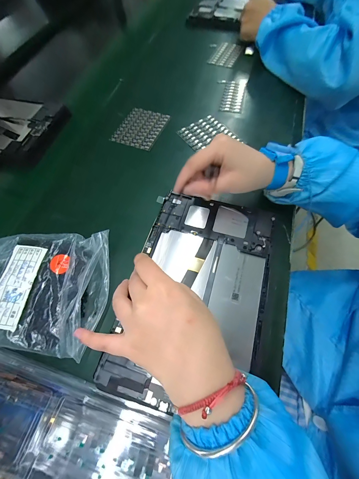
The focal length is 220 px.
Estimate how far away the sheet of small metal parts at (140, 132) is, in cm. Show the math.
Endpoints: (110, 140), (169, 116)
True span ≈ 11.8 cm
Apparent span = sqrt((169 - 110)^2 + (140 - 116)^2) = 64 px
Depth = focal length * true span / apparent span = 220 * 11.8 / 64 = 40.6 cm
